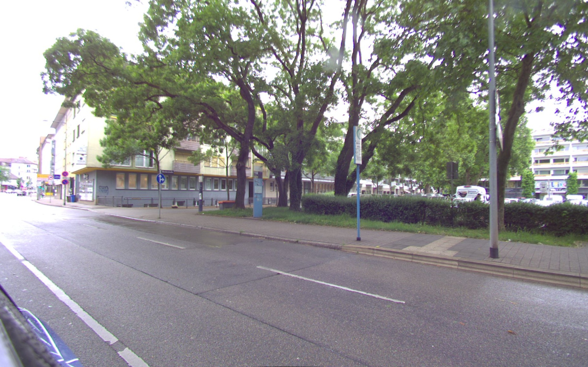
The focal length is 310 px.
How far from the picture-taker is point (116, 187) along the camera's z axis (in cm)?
3368

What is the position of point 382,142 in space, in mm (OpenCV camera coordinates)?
(6531, -2789, 21585)

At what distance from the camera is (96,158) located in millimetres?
27769

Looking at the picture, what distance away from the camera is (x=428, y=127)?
78.8ft

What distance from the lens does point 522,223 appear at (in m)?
11.2

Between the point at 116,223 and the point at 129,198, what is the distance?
21442 mm

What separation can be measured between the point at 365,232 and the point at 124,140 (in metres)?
20.4

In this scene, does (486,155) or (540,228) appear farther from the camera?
(486,155)

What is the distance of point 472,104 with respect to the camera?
10144mm

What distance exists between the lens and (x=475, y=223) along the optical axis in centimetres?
1214

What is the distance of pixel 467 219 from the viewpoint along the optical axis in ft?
39.6

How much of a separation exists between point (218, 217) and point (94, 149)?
829 inches

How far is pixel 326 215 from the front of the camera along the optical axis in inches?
655

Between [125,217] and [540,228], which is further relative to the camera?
[125,217]

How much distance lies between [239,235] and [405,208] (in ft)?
24.5

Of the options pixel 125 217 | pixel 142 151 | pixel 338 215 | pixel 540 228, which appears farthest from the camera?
pixel 142 151

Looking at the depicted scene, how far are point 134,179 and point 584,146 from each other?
100196 mm

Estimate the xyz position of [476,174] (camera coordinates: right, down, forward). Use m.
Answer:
(35.76, -1.52, 58.45)

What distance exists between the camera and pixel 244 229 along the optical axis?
12.5 metres

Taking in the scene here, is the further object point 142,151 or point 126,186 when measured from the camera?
point 126,186

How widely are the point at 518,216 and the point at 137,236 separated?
1365cm

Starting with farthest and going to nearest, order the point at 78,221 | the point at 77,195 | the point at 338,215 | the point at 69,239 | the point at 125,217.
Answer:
1. the point at 77,195
2. the point at 125,217
3. the point at 78,221
4. the point at 338,215
5. the point at 69,239

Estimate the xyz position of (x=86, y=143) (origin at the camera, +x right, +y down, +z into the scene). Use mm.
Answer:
(-20597, -3851, 31042)
